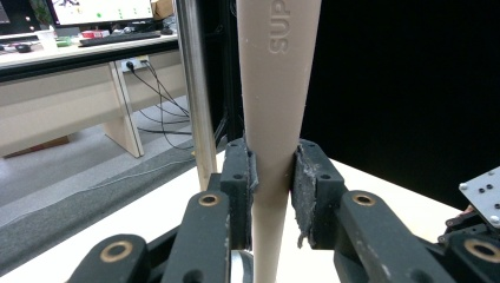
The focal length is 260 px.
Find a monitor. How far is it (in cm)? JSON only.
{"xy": [76, 13], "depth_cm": 141.9}
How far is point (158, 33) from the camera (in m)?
1.65
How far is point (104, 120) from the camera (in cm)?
147.2
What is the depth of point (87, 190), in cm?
145.2
